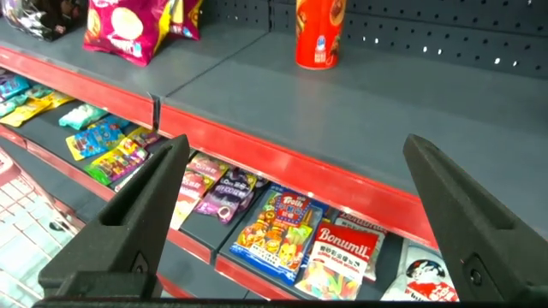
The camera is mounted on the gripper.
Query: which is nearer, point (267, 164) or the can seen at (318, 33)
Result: point (267, 164)
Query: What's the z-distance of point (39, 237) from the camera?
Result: roughly 120.1 centimeters
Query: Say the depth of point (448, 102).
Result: roughly 35.6 centimeters
